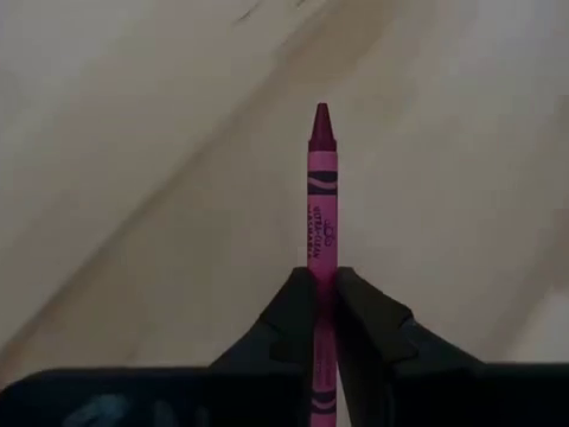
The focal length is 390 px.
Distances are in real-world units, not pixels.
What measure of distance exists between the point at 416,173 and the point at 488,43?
2.39 inches

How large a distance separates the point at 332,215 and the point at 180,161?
0.184 ft

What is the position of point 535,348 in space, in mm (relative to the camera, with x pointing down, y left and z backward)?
(51, -96, -143)

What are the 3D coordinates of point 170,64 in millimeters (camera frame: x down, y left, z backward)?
(-49, 38, -128)

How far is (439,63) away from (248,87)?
2.86 inches

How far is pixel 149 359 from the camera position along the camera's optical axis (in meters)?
0.122

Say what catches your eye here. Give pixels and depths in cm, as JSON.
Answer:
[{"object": "slim paper-wrapped magenta crayon", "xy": [319, 189], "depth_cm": 10.0}]

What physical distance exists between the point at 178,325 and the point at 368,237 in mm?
70

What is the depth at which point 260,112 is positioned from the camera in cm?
13.2

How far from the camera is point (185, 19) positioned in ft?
0.425

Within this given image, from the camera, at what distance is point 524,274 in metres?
0.144

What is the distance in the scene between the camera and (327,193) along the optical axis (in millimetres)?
100

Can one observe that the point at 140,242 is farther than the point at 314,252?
Yes

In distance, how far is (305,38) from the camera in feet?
0.445

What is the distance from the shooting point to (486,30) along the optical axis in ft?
0.483

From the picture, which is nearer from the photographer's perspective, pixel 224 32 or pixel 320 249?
pixel 320 249

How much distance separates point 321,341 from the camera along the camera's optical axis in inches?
3.63
